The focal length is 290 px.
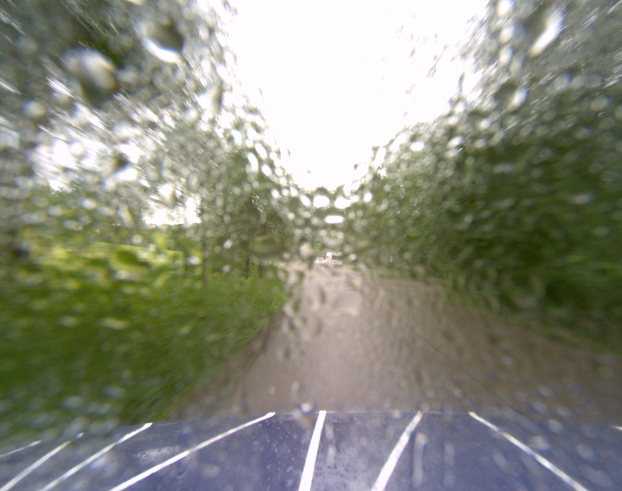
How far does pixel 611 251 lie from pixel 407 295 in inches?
371

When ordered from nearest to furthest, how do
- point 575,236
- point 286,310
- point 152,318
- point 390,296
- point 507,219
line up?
1. point 575,236
2. point 152,318
3. point 507,219
4. point 286,310
5. point 390,296

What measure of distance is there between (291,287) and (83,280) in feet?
32.4

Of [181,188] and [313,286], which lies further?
[313,286]

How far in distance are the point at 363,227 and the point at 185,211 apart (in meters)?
18.8

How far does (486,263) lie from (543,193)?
2148mm

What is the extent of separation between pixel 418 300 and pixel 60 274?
12.4 meters

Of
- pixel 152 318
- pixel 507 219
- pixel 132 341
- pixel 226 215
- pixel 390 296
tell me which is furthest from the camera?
pixel 226 215

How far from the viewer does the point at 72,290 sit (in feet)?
23.9

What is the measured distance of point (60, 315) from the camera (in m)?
5.47

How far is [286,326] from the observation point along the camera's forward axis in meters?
7.74

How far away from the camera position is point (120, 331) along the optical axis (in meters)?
4.49

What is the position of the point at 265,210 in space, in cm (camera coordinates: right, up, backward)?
(-183, 142, -1217)

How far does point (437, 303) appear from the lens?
35.2 feet

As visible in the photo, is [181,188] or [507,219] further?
[507,219]

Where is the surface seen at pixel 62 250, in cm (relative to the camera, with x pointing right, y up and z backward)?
(-778, -20, -952)

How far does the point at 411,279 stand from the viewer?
2320 centimetres

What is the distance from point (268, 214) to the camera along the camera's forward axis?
1190cm

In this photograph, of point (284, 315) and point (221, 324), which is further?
point (284, 315)

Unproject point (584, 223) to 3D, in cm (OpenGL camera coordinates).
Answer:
(402, 32, -412)

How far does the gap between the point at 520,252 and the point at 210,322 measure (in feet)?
23.3

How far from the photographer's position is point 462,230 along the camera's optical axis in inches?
285

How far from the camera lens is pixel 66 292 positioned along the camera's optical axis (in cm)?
731
